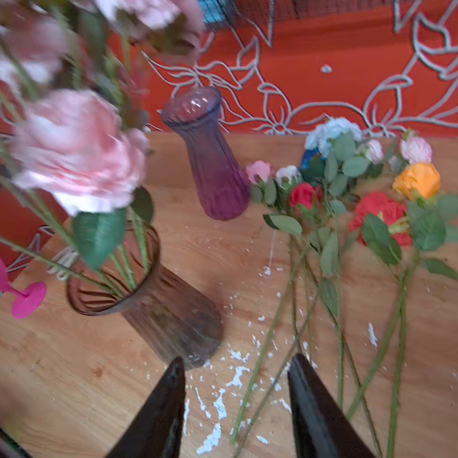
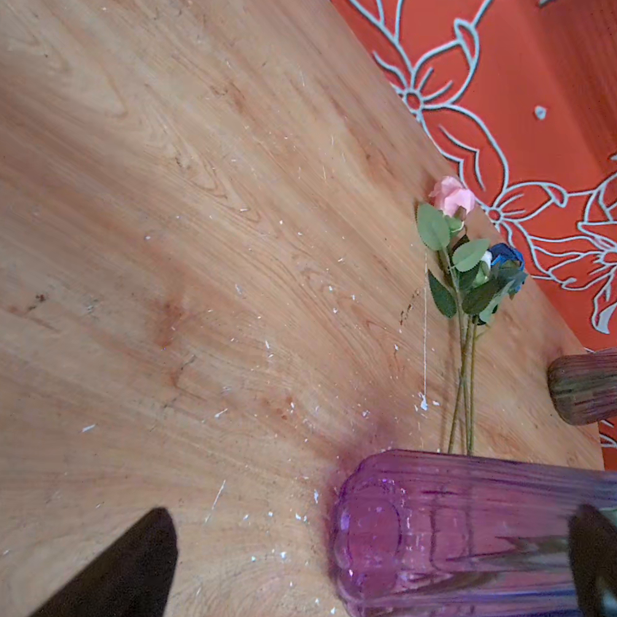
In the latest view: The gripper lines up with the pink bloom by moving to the right.
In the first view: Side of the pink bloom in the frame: left.
